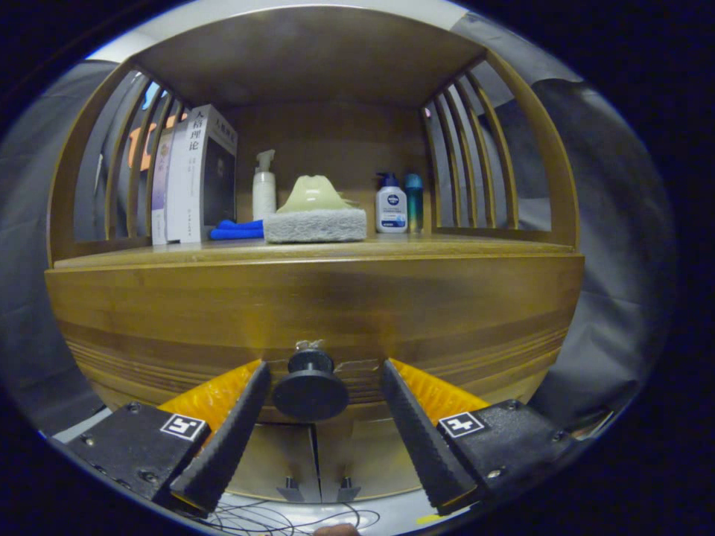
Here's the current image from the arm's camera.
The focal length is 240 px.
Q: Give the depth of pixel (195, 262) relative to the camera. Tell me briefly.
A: Looking through the camera, pixel (195, 262) is about 11.5 cm away.
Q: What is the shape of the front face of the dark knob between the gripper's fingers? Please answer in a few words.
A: Round, like a disc
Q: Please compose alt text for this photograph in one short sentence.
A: A two-fingered gripper reaches toward a wooden cabinet with books and bottles on its open shelf.
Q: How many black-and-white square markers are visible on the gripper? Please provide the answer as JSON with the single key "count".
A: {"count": 2}
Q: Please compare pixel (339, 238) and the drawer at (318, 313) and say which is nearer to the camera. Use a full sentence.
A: Comparing pixel (339, 238) and the drawer at (318, 313), the smaller distance from the camera belongs to the drawer at (318, 313).
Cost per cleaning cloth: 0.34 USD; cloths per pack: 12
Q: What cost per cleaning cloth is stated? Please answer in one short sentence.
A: The stated cost per cleaning cloth is 0.34 USD.
